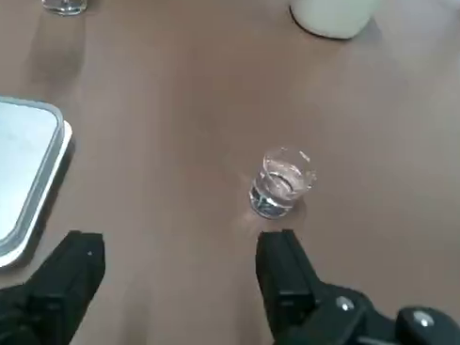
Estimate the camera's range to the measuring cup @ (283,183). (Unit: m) 0.334 m
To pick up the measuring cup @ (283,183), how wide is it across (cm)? 4.8 cm
